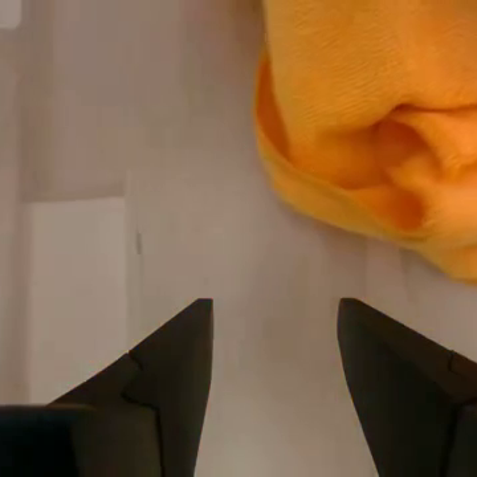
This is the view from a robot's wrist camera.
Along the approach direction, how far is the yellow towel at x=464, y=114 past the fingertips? 38 mm
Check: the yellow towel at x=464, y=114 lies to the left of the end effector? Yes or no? No
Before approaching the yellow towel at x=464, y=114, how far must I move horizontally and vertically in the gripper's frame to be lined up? Right: 56 mm, up: 46 mm
